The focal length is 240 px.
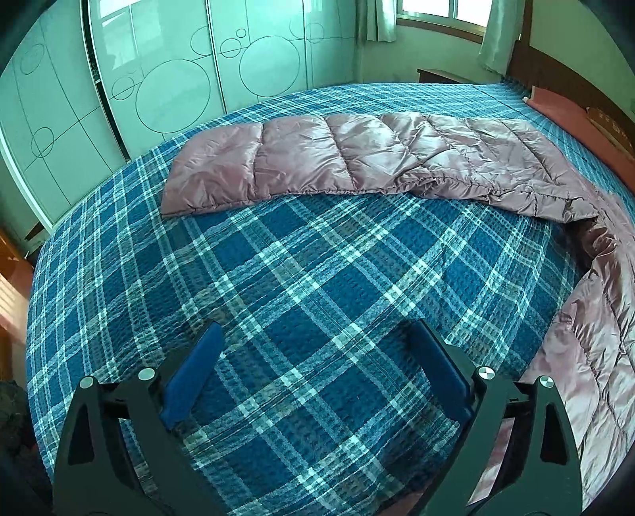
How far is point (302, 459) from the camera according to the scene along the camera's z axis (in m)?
0.074

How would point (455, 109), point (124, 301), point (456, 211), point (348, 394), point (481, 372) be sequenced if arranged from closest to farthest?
point (481, 372)
point (348, 394)
point (124, 301)
point (456, 211)
point (455, 109)

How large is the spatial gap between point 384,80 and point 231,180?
217.6 cm

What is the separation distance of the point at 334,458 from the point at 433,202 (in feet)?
0.544

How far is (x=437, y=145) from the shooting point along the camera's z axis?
17.9cm

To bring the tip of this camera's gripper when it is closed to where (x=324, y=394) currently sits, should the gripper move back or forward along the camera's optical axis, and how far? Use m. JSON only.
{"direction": "back", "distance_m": 0.039}

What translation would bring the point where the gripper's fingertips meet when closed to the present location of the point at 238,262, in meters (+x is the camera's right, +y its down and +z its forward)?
(-0.044, -0.032, 0.000)

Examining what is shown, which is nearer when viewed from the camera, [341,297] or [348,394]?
[348,394]

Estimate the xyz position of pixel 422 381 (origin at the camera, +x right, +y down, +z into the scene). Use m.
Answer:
(0.047, 0.056, 0.092)

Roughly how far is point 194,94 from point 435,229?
1.629m

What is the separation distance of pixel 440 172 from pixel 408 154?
0.030 m

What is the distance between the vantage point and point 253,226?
0.146 metres

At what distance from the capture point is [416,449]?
7.3 centimetres

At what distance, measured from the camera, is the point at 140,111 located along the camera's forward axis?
0.958 m

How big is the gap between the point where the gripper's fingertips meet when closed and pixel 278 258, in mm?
41

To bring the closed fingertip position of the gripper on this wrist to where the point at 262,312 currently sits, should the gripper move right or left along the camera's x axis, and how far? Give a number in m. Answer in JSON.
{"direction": "left", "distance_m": 0.027}

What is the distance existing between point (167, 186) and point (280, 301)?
11.7 centimetres

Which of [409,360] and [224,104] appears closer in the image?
[409,360]

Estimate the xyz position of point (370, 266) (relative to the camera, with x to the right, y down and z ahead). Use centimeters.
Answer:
(2.8, 0.5, 12.8)

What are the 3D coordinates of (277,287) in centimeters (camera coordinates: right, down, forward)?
(-2.1, 1.6, 12.2)

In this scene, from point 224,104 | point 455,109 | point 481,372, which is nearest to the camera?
point 481,372

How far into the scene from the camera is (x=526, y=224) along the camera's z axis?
0.145 metres

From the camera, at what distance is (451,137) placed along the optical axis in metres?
0.192

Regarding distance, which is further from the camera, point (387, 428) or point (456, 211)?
point (456, 211)

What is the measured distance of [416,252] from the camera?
0.435ft

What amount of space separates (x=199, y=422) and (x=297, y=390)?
49mm

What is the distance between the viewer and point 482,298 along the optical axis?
0.113m
